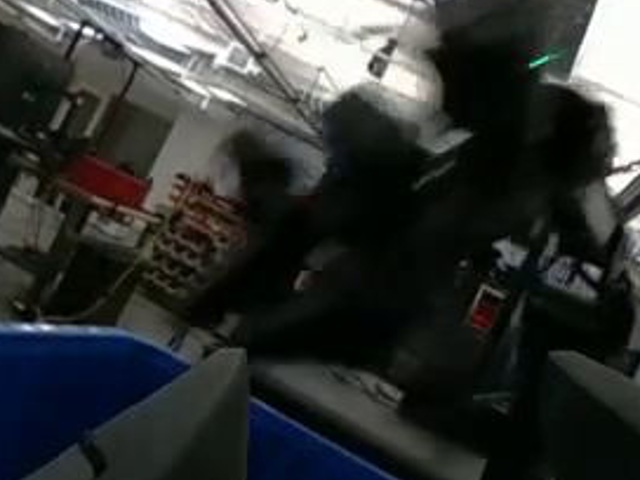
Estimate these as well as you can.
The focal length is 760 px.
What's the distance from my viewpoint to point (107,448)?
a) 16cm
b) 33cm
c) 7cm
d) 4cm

c) 7cm

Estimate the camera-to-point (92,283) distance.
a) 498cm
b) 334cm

a) 498cm

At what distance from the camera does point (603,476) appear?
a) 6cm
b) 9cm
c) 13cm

b) 9cm

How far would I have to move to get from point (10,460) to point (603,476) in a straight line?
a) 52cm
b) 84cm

a) 52cm

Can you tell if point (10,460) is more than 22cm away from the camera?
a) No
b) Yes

b) Yes

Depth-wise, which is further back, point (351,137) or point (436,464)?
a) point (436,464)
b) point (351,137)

a) point (436,464)

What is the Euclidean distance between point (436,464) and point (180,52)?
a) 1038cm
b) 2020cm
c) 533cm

c) 533cm

